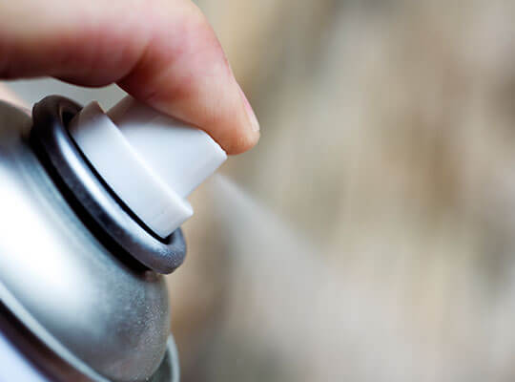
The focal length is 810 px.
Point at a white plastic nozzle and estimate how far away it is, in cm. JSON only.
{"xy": [146, 159], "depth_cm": 11.9}
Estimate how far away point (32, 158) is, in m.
0.116
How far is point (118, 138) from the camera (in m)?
0.117
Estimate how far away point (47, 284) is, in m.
0.110
